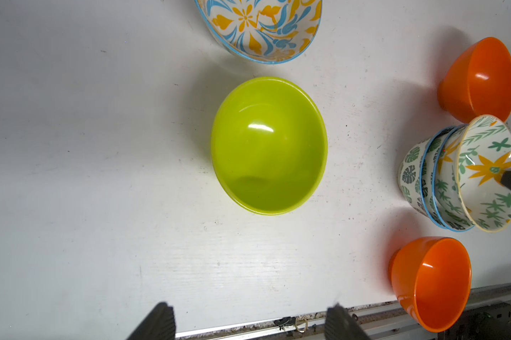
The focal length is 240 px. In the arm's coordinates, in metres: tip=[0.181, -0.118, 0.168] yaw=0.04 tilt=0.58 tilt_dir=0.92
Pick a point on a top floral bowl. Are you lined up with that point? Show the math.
Top floral bowl: pixel (260, 8)
Going straight down, the gripper lands at: (193, 228)
Error right in the picture ≈ 0.071 m
Error up in the picture ≈ 0.214 m
Picture right, in the arm's axes = (cos(yaw), sin(yaw)) = (cos(0.04), sin(0.04)) = (0.999, 0.040)
Picture up, in the arm's axes = (-sin(yaw), cos(yaw)) = (-0.040, 0.999)
Move = error right * picture right + error up * picture up = 0.071 * (0.999, 0.040) + 0.214 * (-0.040, 0.999) = (0.062, 0.217) m
Goal = tip + move = (0.181, -0.118) + (0.062, 0.217) = (0.243, 0.099) m
Length of the move = sqrt(0.062^2 + 0.217^2) = 0.226 m
Lined up (within 0.02 m)? 0.226 >= 0.02, so no
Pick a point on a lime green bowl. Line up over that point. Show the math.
Lime green bowl: pixel (269, 140)
Going straight down, the gripper lands at: (193, 228)
Error right in the picture ≈ 0.077 m
Error up in the picture ≈ 0.084 m
Picture right, in the arm's axes = (cos(yaw), sin(yaw)) = (cos(0.04), sin(0.04)) = (0.999, 0.040)
Picture up, in the arm's axes = (-sin(yaw), cos(yaw)) = (-0.040, 0.999)
Move = error right * picture right + error up * picture up = 0.077 * (0.999, 0.040) + 0.084 * (-0.040, 0.999) = (0.074, 0.087) m
Goal = tip + move = (0.181, -0.118) + (0.074, 0.087) = (0.255, -0.031) m
Length of the move = sqrt(0.074^2 + 0.087^2) = 0.114 m
Lined up already (within 0.02 m)? 0.114 >= 0.02, so no
